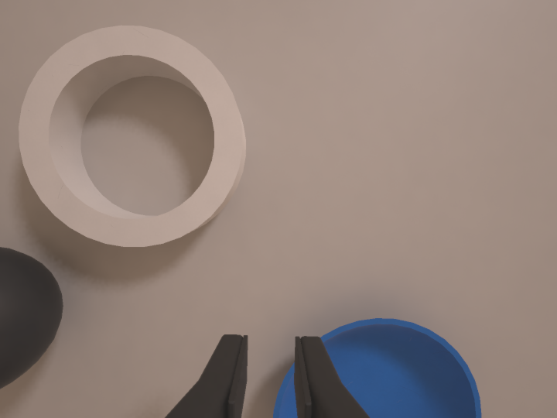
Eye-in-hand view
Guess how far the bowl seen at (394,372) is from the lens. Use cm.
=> Somewhere near 17.0 centimeters.
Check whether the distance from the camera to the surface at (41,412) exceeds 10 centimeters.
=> Yes.
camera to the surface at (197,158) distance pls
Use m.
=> Somewhere near 0.164 meters.
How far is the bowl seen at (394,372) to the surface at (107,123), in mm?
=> Around 212 millimeters, point to point.
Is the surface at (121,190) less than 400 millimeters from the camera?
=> Yes.
